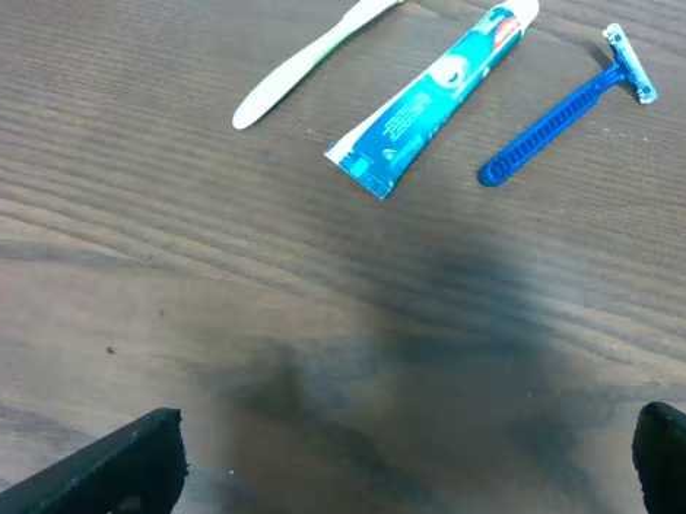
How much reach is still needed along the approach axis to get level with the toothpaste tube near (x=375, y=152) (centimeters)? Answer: In the pointing direction, the distance still to close between the jaws and the toothpaste tube near (x=375, y=152) is 13.7cm.
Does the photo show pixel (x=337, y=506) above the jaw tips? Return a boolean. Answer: False.
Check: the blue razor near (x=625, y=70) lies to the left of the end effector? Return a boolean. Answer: False
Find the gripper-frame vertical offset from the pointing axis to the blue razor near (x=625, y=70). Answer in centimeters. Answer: The TCP, moving up or down in gripper coordinates to center on the blue razor near (x=625, y=70), needs to go 5.5cm up.
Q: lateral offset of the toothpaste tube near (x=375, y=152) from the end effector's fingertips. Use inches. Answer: The TCP must translate sideways to align with the toothpaste tube near (x=375, y=152), by 0.4in left.
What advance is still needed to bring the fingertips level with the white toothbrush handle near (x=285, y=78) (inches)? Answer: Along the gripper's pointing direction, the white toothbrush handle near (x=285, y=78) lies ahead of the fingertips by 6.7in.
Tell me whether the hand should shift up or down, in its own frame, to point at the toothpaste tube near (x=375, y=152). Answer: In the gripper frame, the vertical direction toward the toothpaste tube near (x=375, y=152) is up.
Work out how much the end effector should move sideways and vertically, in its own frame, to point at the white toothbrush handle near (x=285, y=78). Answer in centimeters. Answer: To line the gripper up with the white toothbrush handle near (x=285, y=78) in its own frame, it should move 5.4cm left and 5.3cm up.
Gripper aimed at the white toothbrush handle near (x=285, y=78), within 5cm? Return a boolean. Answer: False
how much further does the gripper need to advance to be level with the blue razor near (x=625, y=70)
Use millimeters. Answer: The fingertips would draw level with the blue razor near (x=625, y=70) after a forward move of 190mm.
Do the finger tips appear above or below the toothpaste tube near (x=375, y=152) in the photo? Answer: In the photo, the finger tips are below the toothpaste tube near (x=375, y=152).
